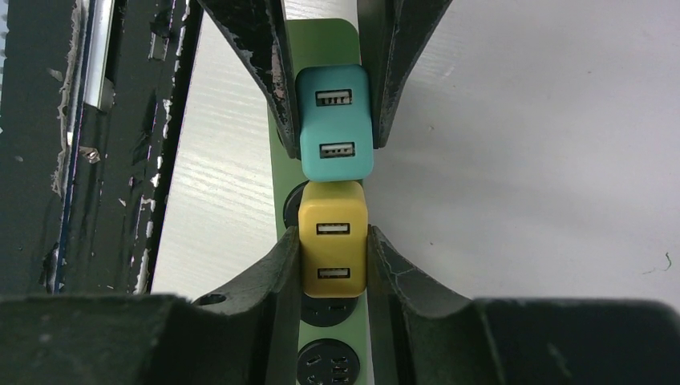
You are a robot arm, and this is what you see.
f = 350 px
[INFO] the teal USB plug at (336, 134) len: 4cm
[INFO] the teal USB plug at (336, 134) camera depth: 12cm
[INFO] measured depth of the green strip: 16cm
